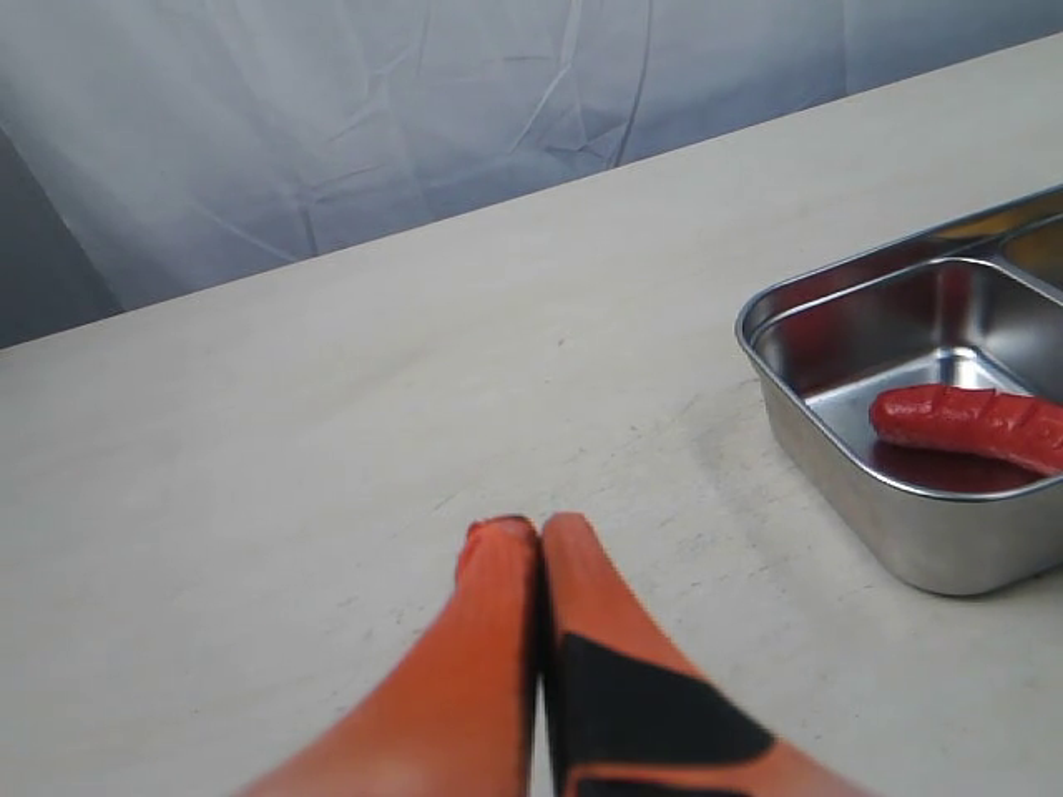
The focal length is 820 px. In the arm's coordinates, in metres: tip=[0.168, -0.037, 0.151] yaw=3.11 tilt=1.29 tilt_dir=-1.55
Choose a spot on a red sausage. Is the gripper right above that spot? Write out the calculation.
Red sausage: at (1009, 427)
Going straight down, the gripper lands: below the image
Gap right in the image: about 0.162 m
Gap up in the image: about 0.167 m
Image right, in the arm's axes = (cos(yaw), sin(yaw)) = (cos(3.11), sin(3.11)) = (-1.000, 0.032)
Image up, in the arm's axes = (-sin(yaw), cos(yaw)) = (-0.032, -1.000)
Move = gap right * image right + gap up * image up = 0.162 * (-1.000, 0.032) + 0.167 * (-0.032, -1.000) = (-0.167, -0.162) m
New position = tip + move = (0.168, -0.037) + (-0.167, -0.162) = (0.001, -0.199) m
Length of the move = sqrt((-0.167)^2 + (-0.162)^2) = 0.233 m
Lined up (within 0.02 m)? 0.233 >= 0.02, so no
